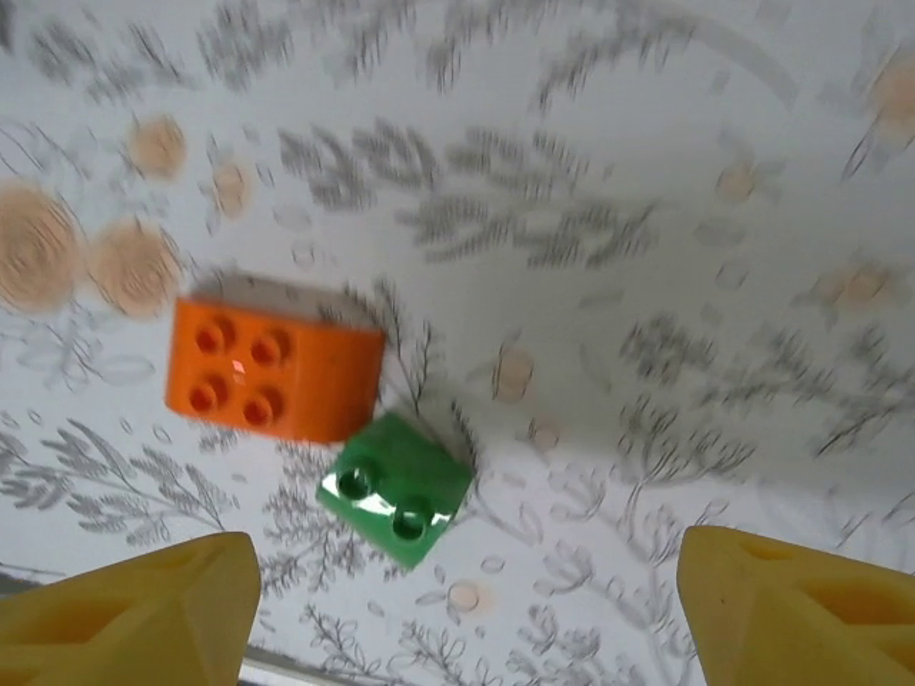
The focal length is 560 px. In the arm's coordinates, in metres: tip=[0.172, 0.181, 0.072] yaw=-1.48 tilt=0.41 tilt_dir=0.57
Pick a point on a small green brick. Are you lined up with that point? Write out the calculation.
Small green brick: at (392, 489)
Spot straight below the gripper: (511, 451)
Offset right in the image ≈ -0.025 m
Offset up in the image ≈ -0.002 m
Image right, in the arm's axes = (cos(yaw), sin(yaw)) = (cos(-1.48), sin(-1.48)) = (0.091, -0.996)
Image up, in the arm's axes = (-sin(yaw), cos(yaw)) = (0.996, 0.091)
Move = offset right × image right + offset up × image up = -0.025 × (0.091, -0.996) + (-0.002) × (0.996, 0.091) = (-0.004, 0.025) m
Target = tip + move = (0.172, 0.181) + (-0.004, 0.025) = (0.168, 0.206) m
Distance to move = √((-0.004)² + 0.025²) = 0.025 m
Lined up (within 0.02 m)? 0.025 ≥ 0.02, so no
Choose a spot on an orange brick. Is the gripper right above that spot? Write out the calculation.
Orange brick: at (272, 370)
Spot straight below the gripper: (511, 451)
Offset right in the image ≈ -0.061 m
Offset up in the image ≈ 0.026 m
Image right, in the arm's axes = (cos(yaw), sin(yaw)) = (cos(-1.48), sin(-1.48)) = (0.091, -0.996)
Image up, in the arm's axes = (-sin(yaw), cos(yaw)) = (0.996, 0.091)
Move = offset right × image right + offset up × image up = -0.061 × (0.091, -0.996) + 0.026 × (0.996, 0.091) = (0.020, 0.063) m
Target = tip + move = (0.172, 0.181) + (0.020, 0.063) = (0.192, 0.244) m
Distance to move = √(0.020² + 0.063²) = 0.066 m
Lined up (within 0.02 m)? 0.066 ≥ 0.02, so no
